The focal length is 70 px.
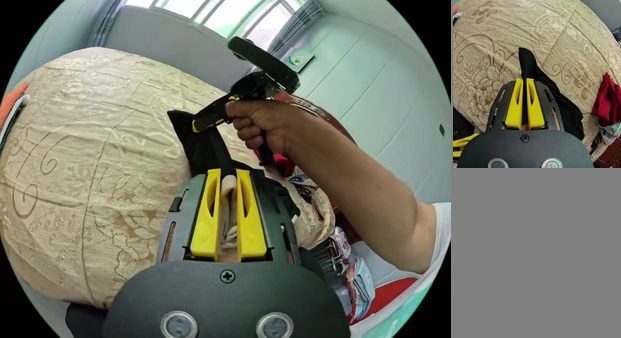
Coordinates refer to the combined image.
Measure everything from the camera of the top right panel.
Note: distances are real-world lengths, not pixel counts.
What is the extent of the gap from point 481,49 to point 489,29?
161 mm

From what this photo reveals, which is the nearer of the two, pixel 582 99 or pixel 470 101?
pixel 470 101

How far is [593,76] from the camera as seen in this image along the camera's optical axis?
0.560 metres

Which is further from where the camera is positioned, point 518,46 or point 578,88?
point 578,88

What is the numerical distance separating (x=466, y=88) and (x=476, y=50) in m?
0.240

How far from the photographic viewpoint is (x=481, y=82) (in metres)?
0.343

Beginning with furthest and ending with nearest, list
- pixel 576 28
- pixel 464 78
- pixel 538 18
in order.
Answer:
pixel 576 28 → pixel 538 18 → pixel 464 78

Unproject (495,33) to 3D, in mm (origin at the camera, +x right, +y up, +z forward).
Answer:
(-264, 333, 367)

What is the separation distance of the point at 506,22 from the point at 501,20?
0.170 ft

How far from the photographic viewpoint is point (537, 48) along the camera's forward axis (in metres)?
0.437

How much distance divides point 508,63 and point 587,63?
626mm

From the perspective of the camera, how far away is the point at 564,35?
0.496 metres

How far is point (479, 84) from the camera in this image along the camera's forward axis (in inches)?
13.33

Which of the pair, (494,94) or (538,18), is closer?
(494,94)

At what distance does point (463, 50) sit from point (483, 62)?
0.206 metres

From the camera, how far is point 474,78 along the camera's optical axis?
33.1 cm

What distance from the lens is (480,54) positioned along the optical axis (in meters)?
0.344

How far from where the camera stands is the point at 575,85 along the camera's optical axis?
504mm

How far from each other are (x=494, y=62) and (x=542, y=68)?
0.284 meters

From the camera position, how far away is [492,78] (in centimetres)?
36.4

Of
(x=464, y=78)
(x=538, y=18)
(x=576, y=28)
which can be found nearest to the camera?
(x=464, y=78)

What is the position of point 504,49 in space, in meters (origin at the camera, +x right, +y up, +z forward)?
(-0.190, 0.207, 0.385)

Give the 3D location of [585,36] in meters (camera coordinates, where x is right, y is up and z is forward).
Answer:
(0.498, 0.458, 0.565)
